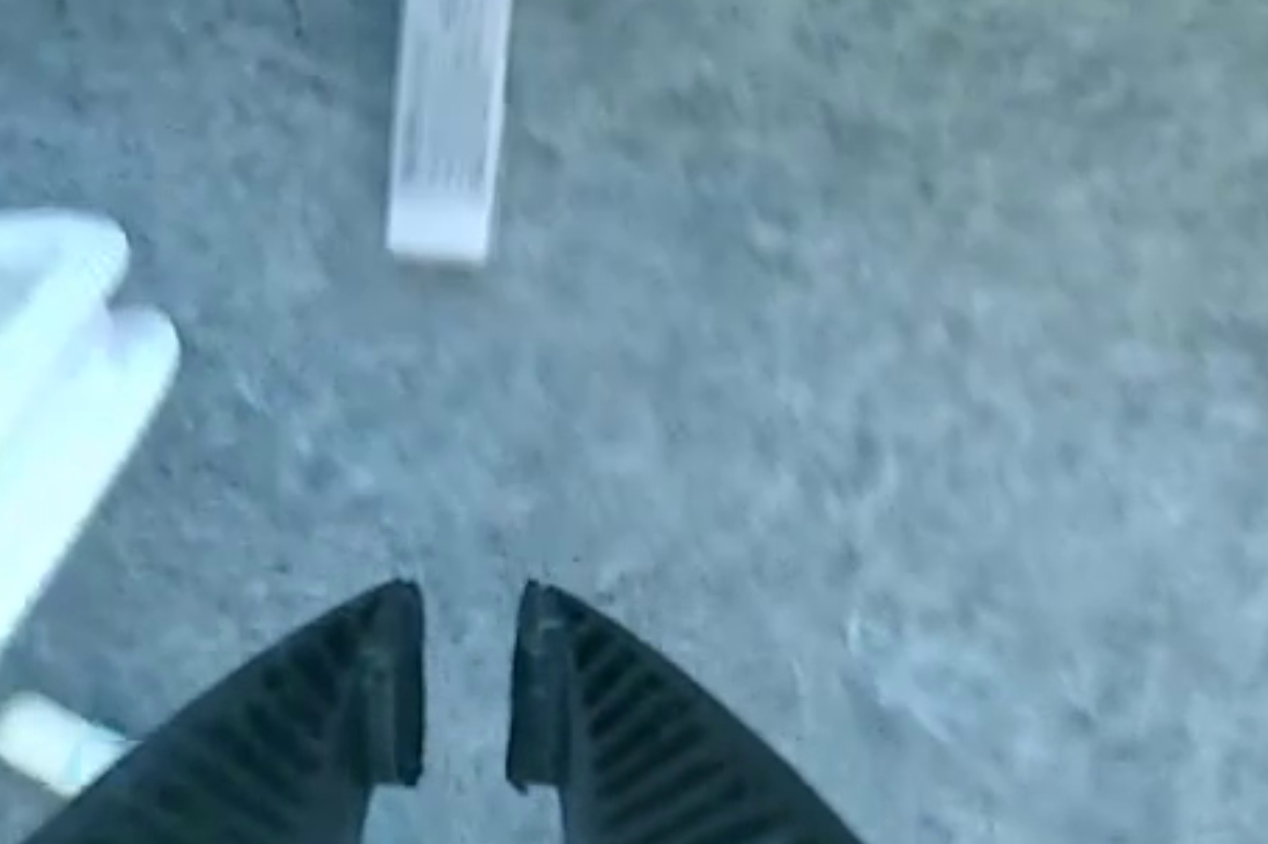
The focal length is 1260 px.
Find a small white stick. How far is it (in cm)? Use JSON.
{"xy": [451, 40], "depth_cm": 19.9}
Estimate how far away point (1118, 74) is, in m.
0.189
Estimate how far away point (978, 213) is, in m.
0.194
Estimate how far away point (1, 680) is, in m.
0.222
